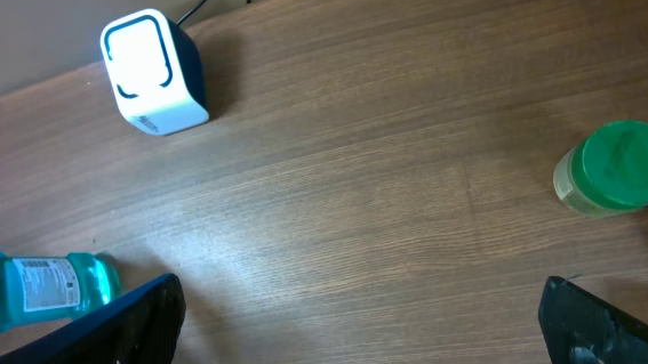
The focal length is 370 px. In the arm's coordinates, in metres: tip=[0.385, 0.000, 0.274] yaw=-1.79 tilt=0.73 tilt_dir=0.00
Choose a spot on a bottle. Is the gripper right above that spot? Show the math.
Bottle: at (618, 171)
Where the gripper would land: (418, 272)
Gap right in the picture ≈ 0.155 m
Gap up in the picture ≈ 0.075 m
Picture right, in the arm's axes = (cos(yaw), sin(yaw)) = (cos(-1.79), sin(-1.79)) = (-0.217, -0.976)
Picture up, in the arm's axes = (-sin(yaw), cos(yaw)) = (0.976, -0.217)
Move = gap right · picture right + gap up · picture up = 0.155 · (-0.217, -0.976) + 0.075 · (0.976, -0.217) = (0.040, -0.168) m
Goal = tip + move = (0.385, 0.000) + (0.040, -0.168) = (0.425, -0.168) m
Length of the move = √(0.040² + (-0.168)²) = 0.173 m
Lined up (within 0.02 m)? 0.173 ≥ 0.02, so no
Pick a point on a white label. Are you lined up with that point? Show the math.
White label: at (49, 277)
Where the gripper would land: (418, 272)
Gap right in the picture ≈ -0.370 m
Gap up in the picture ≈ -0.010 m
Picture right, in the arm's axes = (cos(yaw), sin(yaw)) = (cos(-1.79), sin(-1.79)) = (-0.217, -0.976)
Picture up, in the arm's axes = (-sin(yaw), cos(yaw)) = (0.976, -0.217)
Move = gap right · picture right + gap up · picture up = -0.370 · (-0.217, -0.976) + (-0.010) · (0.976, -0.217) = (0.071, 0.363) m
Goal = tip + move = (0.385, 0.000) + (0.071, 0.363) = (0.456, 0.363) m
Length of the move = √(0.071² + 0.363²) = 0.370 m
Lined up (within 0.02 m)? 0.370 ≥ 0.02, so no
